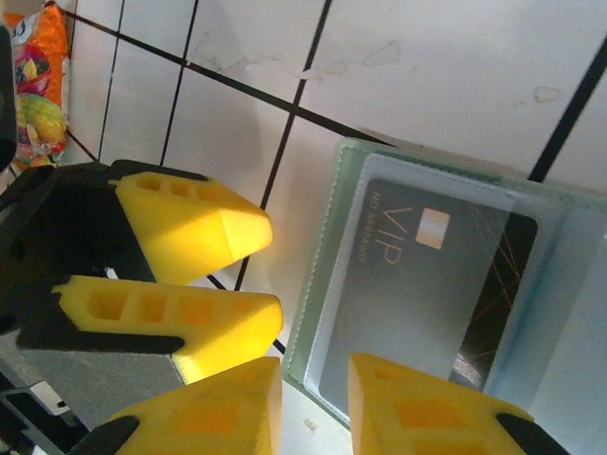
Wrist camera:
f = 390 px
quick q: the card at (423, 287) under 0.2 m from the cam? -> Yes.
How much distance separates the camera from the holder at (330, 248)? Answer in m. -> 0.152 m.
What's the distance from my viewpoint to the surface at (353, 103)? Answer in m. -> 0.149 m.
